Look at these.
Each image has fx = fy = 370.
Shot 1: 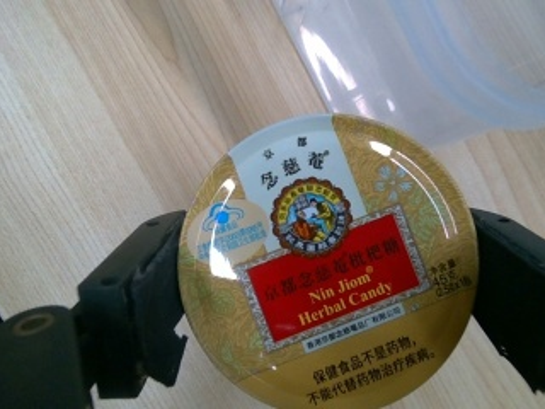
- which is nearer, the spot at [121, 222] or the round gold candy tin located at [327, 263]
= round gold candy tin located at [327, 263]
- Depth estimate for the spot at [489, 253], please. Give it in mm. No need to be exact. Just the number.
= 77
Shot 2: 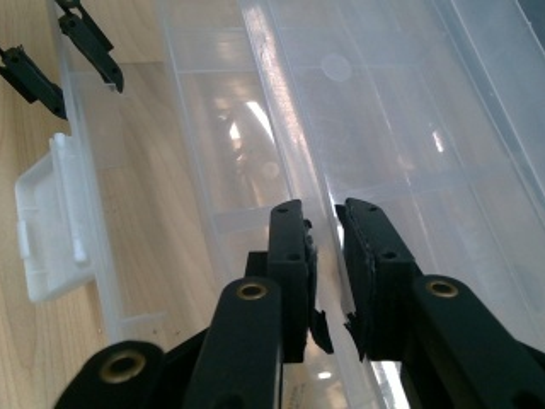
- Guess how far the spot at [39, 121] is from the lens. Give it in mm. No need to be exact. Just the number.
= 274
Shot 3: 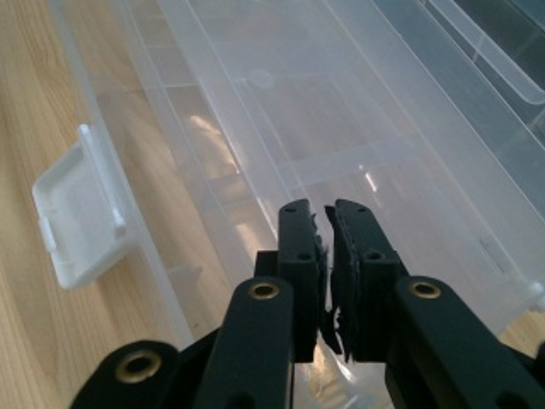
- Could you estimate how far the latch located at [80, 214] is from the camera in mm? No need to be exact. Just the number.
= 200
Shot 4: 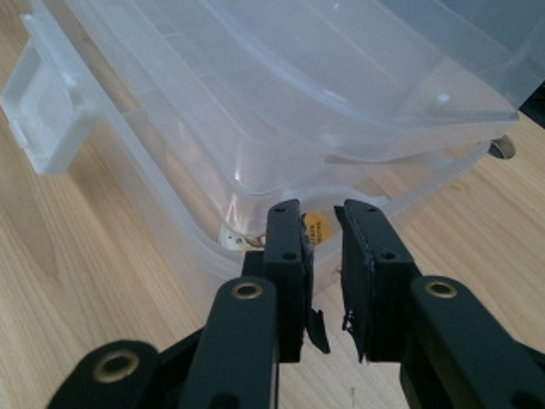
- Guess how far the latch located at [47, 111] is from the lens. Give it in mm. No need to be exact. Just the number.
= 208
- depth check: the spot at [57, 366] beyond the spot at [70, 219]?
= no
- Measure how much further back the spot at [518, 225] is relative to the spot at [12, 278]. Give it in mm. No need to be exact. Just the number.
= 93
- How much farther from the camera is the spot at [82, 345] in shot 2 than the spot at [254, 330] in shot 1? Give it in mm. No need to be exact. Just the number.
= 157
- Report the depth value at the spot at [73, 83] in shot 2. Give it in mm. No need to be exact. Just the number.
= 186
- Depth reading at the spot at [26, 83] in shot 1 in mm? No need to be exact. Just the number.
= 172
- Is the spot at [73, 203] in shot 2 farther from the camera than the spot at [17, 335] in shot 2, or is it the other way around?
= spot at [17, 335] in shot 2
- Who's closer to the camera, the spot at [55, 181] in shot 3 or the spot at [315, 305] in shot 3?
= spot at [315, 305] in shot 3
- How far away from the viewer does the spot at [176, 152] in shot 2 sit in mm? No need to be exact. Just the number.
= 294
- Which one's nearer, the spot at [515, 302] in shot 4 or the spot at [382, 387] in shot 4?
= spot at [382, 387] in shot 4
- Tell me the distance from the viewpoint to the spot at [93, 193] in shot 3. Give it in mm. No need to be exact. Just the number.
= 195
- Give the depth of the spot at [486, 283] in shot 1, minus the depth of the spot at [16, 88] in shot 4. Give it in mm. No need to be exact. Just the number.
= -140
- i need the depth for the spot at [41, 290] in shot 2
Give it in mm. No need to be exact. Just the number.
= 185
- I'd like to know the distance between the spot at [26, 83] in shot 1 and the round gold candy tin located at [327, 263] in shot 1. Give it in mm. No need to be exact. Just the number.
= 170
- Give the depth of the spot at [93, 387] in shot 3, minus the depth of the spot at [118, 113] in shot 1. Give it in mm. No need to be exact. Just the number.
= -122
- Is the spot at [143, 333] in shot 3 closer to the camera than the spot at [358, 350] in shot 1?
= no
